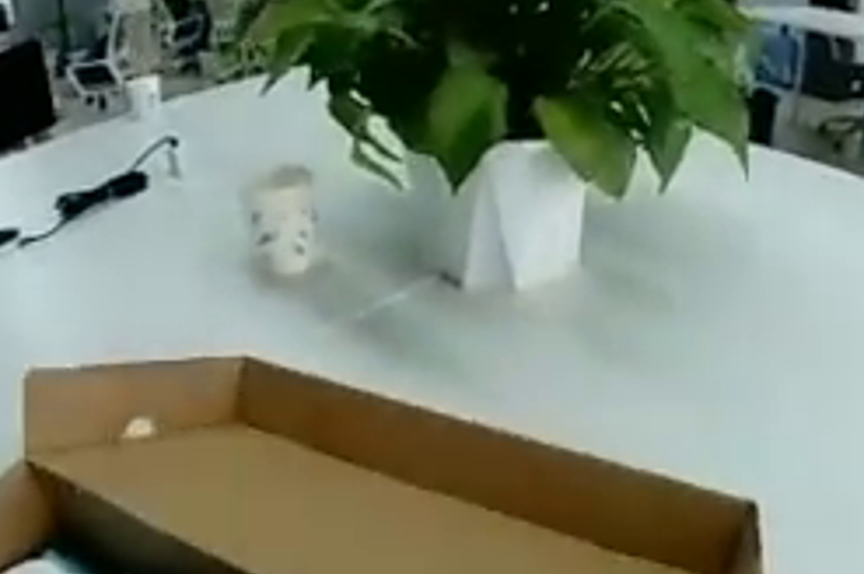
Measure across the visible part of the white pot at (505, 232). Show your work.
Physical size ≈ 12.3 cm
Edges: (430, 231), (581, 204)
Size in pixels = √((581 - 430)² + (231 - 204)²) = 153 px
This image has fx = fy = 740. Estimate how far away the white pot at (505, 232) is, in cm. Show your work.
Distance = focal length × physical size / size in pixels = 740 × 12.3 / 153 = 59.5 cm
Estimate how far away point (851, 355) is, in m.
0.486
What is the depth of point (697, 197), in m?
0.752
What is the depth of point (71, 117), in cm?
405.4
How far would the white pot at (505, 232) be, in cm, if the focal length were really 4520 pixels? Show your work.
Distance = focal length × physical size / size in pixels = 4520 × 12.3 / 153 = 363.4 cm
